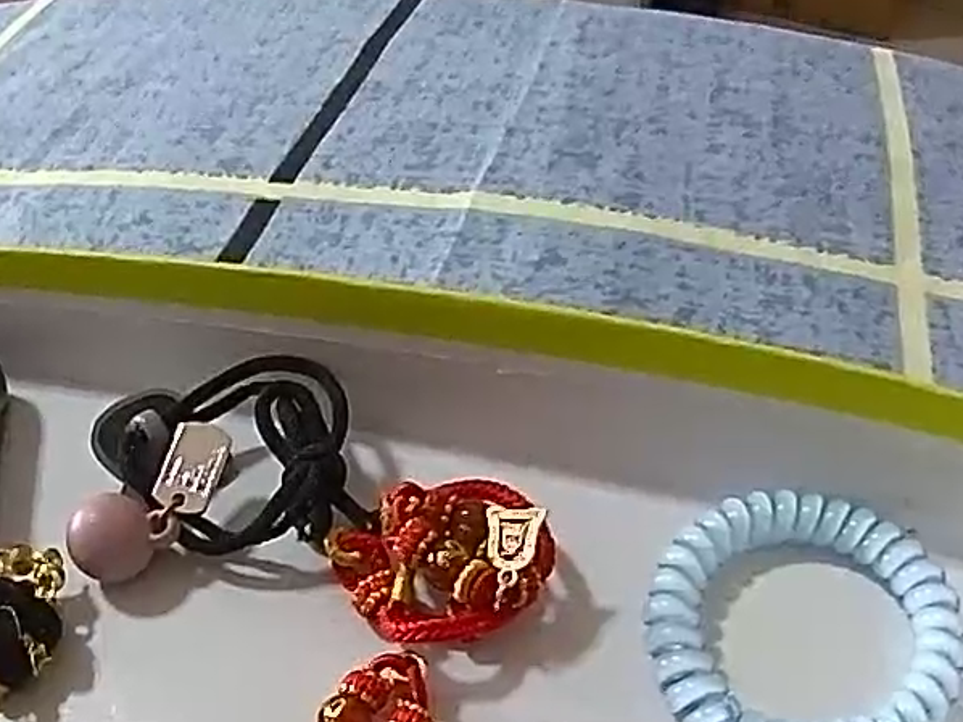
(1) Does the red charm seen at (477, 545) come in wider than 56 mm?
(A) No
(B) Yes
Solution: (A) No
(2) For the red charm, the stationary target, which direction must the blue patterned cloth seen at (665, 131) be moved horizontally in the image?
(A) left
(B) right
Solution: (A) left
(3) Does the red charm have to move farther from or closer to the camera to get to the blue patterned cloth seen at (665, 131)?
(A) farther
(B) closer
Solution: (A) farther
